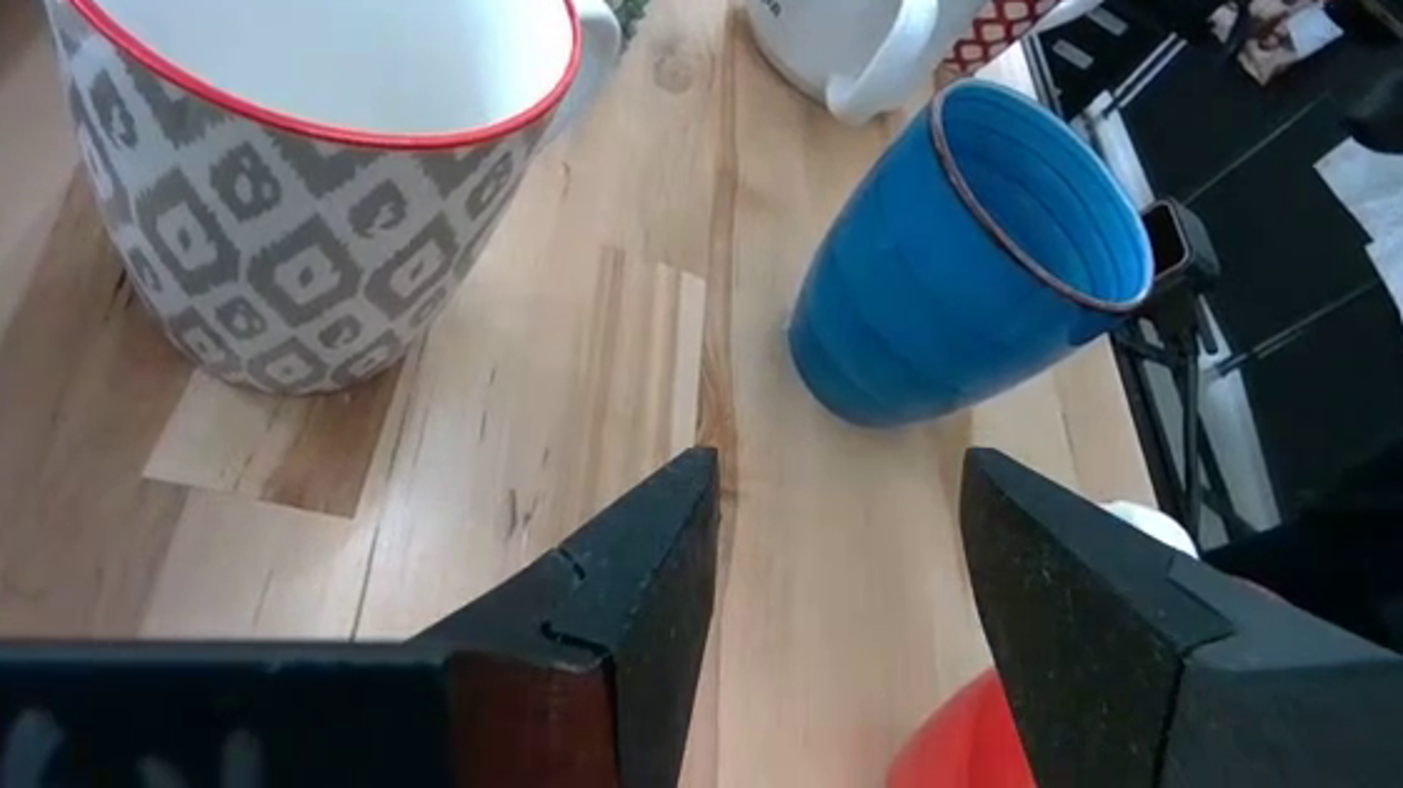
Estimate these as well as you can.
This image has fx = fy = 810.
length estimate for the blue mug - 11.9 cm
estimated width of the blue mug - 8.0 cm
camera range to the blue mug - 21.6 cm
